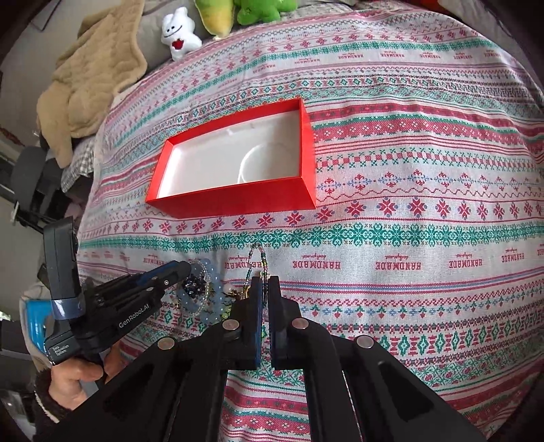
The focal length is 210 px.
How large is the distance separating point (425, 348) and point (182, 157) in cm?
33.1

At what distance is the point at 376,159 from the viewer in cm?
17.8

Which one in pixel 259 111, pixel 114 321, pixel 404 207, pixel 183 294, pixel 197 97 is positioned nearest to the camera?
pixel 114 321

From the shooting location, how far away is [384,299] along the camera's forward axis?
14.6cm

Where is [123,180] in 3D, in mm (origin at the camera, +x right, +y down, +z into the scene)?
(-295, -101, 350)

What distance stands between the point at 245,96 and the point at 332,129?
0.143m

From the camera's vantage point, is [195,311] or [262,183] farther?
[195,311]

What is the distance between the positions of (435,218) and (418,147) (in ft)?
0.251

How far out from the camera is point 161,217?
26.6 cm

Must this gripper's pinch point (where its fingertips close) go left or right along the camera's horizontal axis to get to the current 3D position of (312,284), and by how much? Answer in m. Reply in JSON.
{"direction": "right", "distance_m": 0.038}

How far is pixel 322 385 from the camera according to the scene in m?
0.045

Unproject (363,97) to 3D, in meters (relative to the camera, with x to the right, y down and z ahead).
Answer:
(0.120, -0.162, 0.198)

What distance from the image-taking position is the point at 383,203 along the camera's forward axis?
159 millimetres

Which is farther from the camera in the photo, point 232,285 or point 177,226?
point 177,226

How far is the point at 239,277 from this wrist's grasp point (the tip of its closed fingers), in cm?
7.7

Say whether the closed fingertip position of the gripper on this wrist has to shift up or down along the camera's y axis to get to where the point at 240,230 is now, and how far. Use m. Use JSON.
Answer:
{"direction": "up", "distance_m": 0.036}

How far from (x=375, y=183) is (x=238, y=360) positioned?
0.596 feet

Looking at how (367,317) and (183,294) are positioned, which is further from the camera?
(183,294)

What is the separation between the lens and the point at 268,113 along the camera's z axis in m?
0.193

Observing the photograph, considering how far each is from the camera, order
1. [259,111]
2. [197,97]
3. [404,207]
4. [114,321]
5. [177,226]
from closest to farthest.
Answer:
[114,321]
[404,207]
[259,111]
[177,226]
[197,97]

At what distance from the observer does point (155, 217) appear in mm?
264

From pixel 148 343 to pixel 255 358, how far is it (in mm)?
231

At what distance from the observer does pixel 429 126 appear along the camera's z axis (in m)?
0.157

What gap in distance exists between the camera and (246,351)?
64mm

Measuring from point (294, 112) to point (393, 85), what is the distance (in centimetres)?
16.0

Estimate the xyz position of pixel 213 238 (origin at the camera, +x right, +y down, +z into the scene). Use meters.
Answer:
(-0.056, 0.010, 0.218)

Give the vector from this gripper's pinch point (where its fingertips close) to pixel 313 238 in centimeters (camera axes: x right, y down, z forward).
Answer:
(3.8, -2.9, 4.2)
